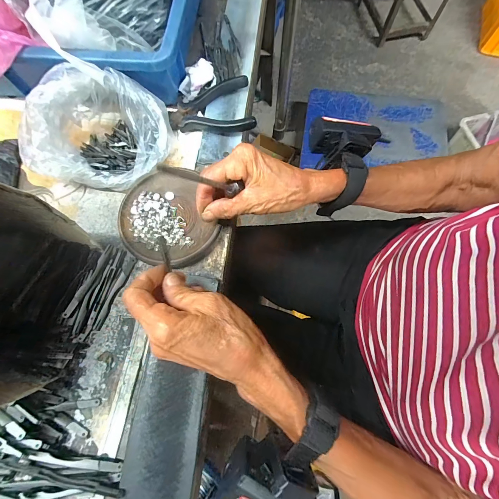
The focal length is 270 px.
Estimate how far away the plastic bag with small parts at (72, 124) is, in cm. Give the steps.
Endpoints: (18, 132), (172, 132)
Real span ≈ 16.8 cm
Span in pixels = 172 - 18 = 154 px
Depth = focal length · real span / span in pixels = 270 · 16.8 / 154 = 29.5 cm
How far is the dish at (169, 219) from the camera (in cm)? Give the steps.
Endpoints: (117, 225), (221, 225)
Real span ≈ 11.6 cm
Span in pixels = 221 - 117 = 104 px
Depth = focal length · real span / span in pixels = 270 · 11.6 / 104 = 30.1 cm
